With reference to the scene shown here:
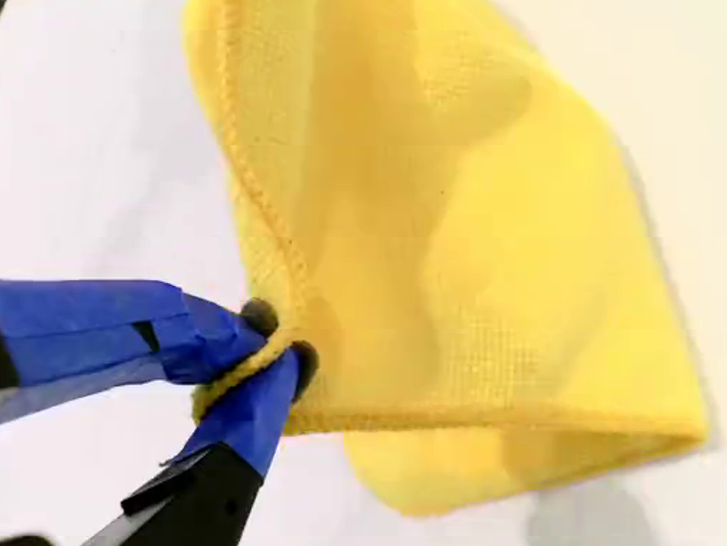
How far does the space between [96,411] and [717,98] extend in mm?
493

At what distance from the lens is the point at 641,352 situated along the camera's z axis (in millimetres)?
212

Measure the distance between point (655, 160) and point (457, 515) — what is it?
0.167m

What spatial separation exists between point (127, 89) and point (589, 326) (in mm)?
432

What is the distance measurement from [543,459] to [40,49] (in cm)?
63.2

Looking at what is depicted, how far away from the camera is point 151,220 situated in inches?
19.31

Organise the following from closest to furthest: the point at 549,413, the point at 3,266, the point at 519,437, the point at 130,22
the point at 549,413 < the point at 519,437 < the point at 130,22 < the point at 3,266

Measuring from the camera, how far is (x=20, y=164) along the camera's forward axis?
26.91 inches

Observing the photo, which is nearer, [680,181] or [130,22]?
[680,181]

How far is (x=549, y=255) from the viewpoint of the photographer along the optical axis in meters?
0.212

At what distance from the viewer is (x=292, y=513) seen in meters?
0.366

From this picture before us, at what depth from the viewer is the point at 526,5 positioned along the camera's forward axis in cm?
28.0

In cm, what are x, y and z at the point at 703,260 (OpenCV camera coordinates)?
(11.4, -0.4, 22.4)

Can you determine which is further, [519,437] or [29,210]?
[29,210]

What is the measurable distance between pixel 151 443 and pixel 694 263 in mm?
387

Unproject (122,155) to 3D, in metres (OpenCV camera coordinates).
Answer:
(-0.194, -0.095, 0.520)

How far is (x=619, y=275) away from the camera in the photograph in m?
0.216

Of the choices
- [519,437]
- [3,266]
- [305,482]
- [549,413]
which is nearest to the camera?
[549,413]

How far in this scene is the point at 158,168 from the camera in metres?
0.480

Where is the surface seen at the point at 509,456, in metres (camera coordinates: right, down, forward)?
(0.060, 0.075, 0.268)

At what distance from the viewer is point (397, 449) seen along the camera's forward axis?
0.309 m

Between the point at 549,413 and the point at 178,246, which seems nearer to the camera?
the point at 549,413

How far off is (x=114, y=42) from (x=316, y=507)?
0.406 metres
